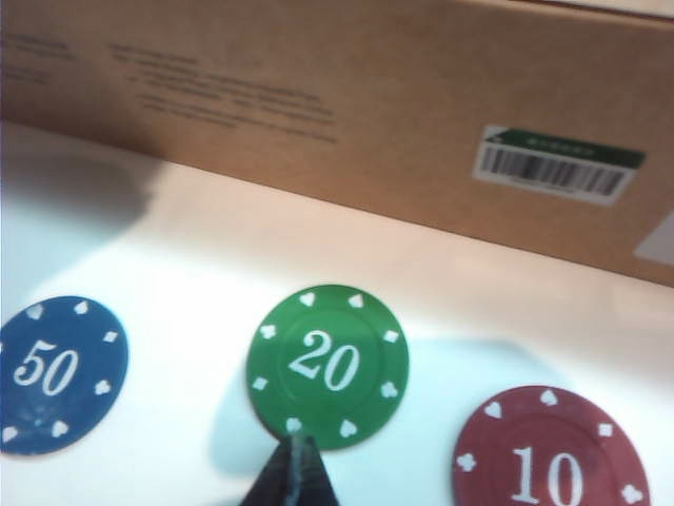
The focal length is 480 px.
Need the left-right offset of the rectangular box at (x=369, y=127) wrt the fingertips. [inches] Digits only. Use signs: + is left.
-0.5

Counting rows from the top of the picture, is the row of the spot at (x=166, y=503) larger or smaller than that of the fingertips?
larger

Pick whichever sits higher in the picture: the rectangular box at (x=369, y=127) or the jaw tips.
the rectangular box at (x=369, y=127)

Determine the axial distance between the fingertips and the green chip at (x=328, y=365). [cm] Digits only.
2.0

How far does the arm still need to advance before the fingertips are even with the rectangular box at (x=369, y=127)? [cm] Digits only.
3.8

